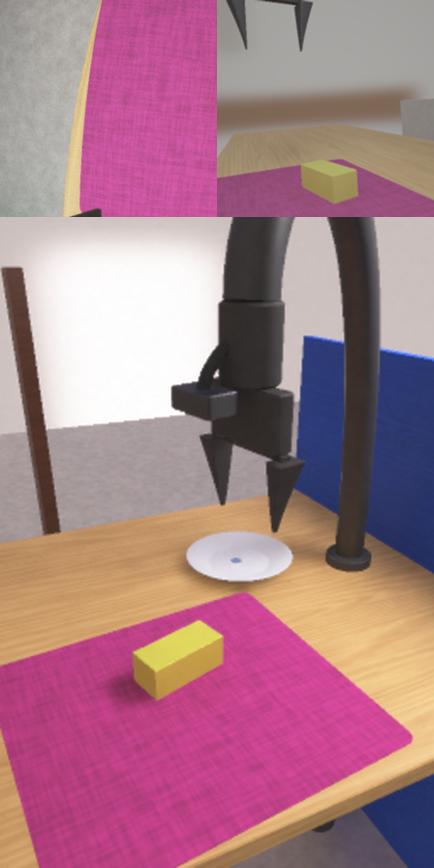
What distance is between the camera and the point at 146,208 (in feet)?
1.36

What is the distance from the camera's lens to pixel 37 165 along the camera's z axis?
1360 millimetres

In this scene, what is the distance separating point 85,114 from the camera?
0.43 m

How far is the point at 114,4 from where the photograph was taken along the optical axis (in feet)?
1.36

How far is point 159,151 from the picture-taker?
0.40 metres
